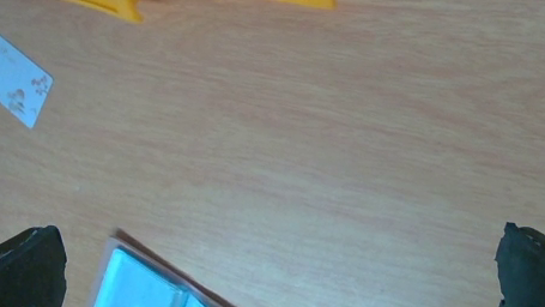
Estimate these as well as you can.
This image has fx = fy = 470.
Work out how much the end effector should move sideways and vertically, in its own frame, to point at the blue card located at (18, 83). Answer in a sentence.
To line the gripper up with the blue card located at (18, 83) in its own frame, it should move 9.5 in left and 4.5 in down.

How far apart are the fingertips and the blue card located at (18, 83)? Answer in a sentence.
Measured from the fingertips, the blue card located at (18, 83) is 16.3 in away.

